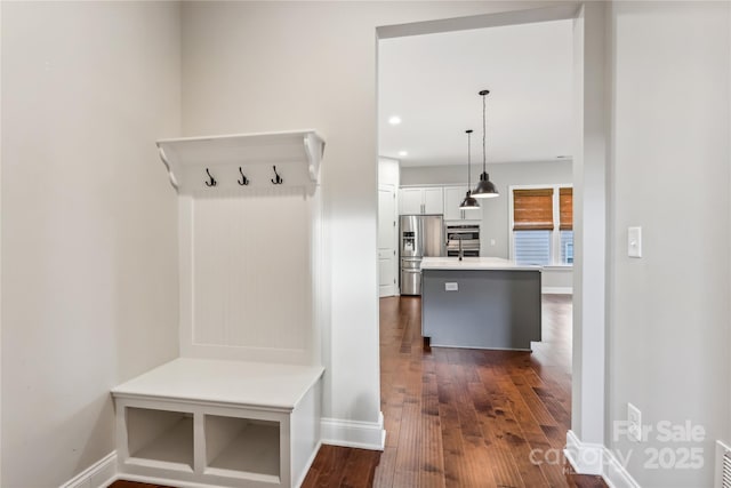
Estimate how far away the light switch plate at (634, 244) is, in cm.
145.7
